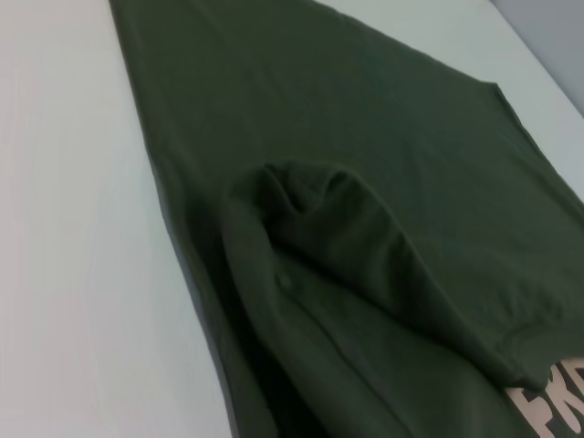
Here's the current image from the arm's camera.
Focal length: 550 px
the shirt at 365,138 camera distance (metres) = 0.403
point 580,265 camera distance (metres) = 0.492
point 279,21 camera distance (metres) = 0.443
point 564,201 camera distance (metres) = 0.580
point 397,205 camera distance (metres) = 0.366
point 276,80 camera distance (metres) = 0.379
